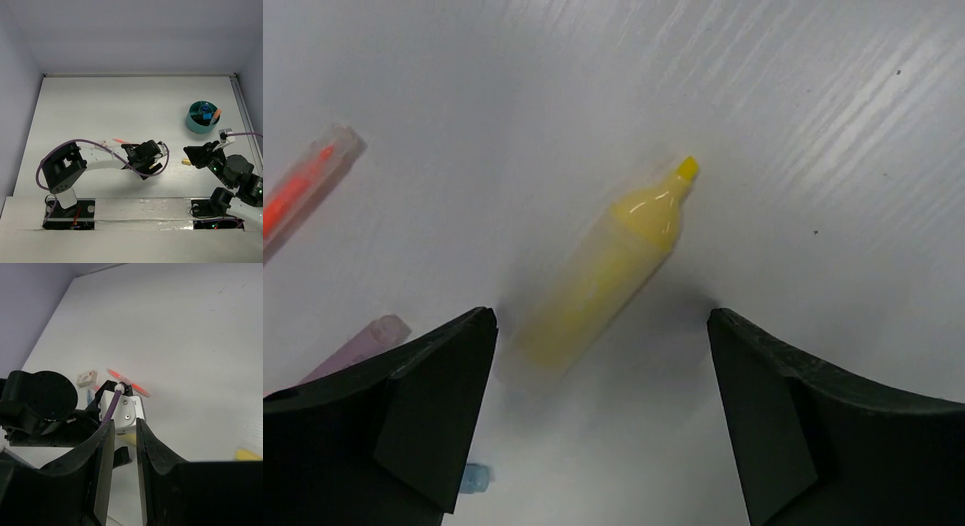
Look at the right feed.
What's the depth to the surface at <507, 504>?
The camera's distance to the surface at <507, 504> comes out to 201 millimeters.
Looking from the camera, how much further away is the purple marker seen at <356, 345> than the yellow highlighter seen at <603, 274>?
The purple marker seen at <356, 345> is farther from the camera than the yellow highlighter seen at <603, 274> by 26 millimeters.
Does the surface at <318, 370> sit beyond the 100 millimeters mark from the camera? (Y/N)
Y.
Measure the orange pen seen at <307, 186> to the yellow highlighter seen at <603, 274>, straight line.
In the real scene, the orange pen seen at <307, 186> and the yellow highlighter seen at <603, 274> are separated by 105 millimeters, point to point.
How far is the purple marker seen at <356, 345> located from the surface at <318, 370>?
distance from the purple marker seen at <356, 345> to the surface at <318, 370> is roughly 26 millimeters
